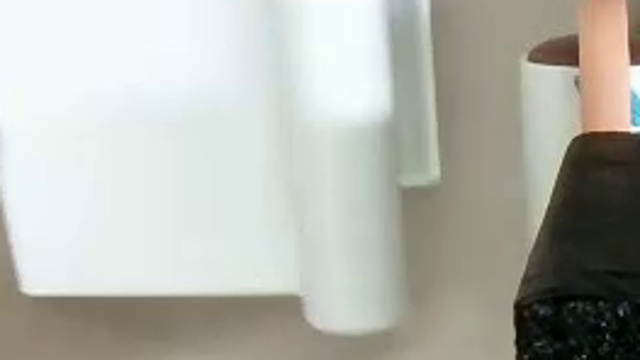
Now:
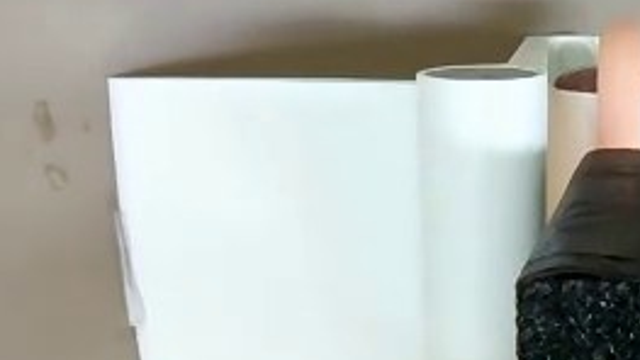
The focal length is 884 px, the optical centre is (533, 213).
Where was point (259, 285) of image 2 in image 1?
[115, 88]
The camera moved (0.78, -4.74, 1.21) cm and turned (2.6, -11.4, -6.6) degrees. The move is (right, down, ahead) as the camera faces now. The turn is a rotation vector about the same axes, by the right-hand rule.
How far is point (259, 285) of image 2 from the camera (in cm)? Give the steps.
Same point in image 1: (115, 88)
Lens distortion: too large to triangulate
Depth by eye ≈ 20.3 cm
